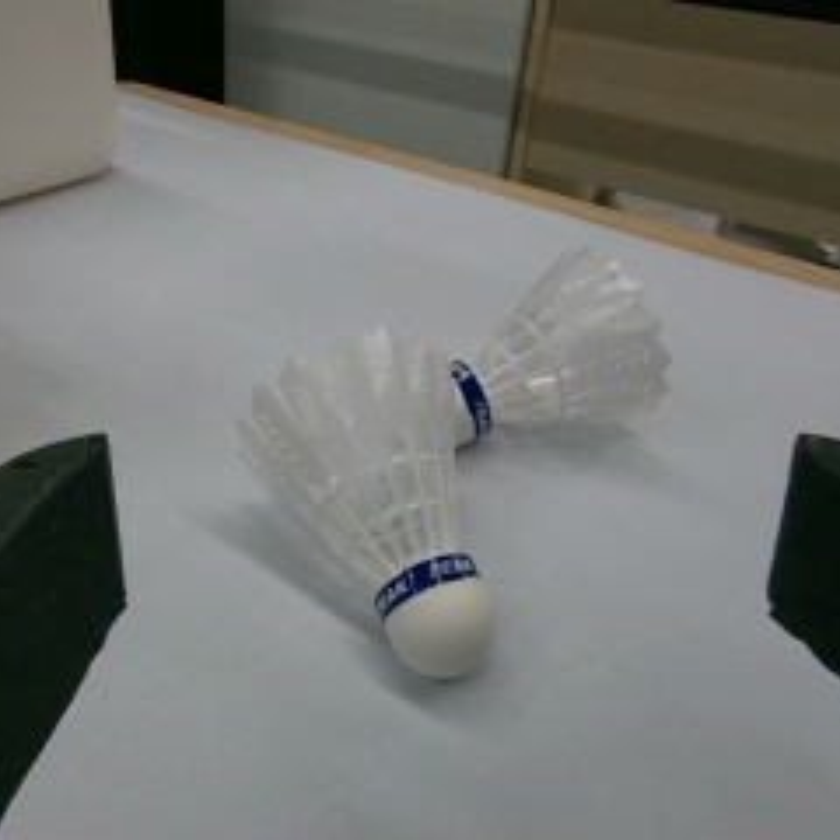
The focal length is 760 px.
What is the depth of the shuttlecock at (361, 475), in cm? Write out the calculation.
Actual span: about 7.9 cm
Edges: (330, 350), (409, 665)
Span in pixels = sqrt((409 - 330)^2 + (665 - 350)^2) = 325 px
Distance from the camera = focal length * actual span / span in pixels = 760 * 7.9 / 325 = 18.5 cm
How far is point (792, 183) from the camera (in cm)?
128.8
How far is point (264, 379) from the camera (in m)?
0.280
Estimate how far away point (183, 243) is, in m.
0.377
